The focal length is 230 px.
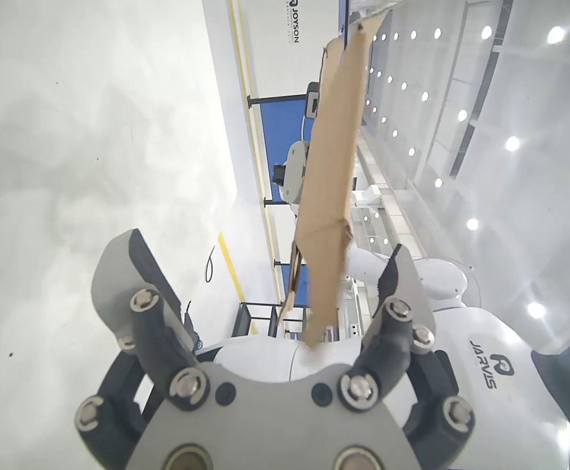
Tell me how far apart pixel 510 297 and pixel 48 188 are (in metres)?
4.955

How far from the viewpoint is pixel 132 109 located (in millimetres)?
272

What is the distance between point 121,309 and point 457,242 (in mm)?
5487

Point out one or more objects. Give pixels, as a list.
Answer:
- carton (330, 185)

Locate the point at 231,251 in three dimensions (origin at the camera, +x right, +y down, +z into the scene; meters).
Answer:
(-0.533, 0.166, 2.256)

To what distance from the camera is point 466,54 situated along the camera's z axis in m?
3.781

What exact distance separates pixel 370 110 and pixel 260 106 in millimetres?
5339

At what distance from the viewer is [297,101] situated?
8.759 feet

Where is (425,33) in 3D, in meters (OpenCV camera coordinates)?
(3.015, -4.322, 4.577)

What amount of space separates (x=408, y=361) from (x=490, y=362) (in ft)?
1.266

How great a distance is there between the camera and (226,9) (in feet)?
6.746

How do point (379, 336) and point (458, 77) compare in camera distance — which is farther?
point (458, 77)

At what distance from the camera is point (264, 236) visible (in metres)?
3.674

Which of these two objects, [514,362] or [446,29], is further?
[446,29]

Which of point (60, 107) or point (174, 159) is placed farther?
point (174, 159)

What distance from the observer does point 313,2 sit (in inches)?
81.83

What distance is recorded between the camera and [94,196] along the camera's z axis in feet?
0.736

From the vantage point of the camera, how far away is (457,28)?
12.498 feet
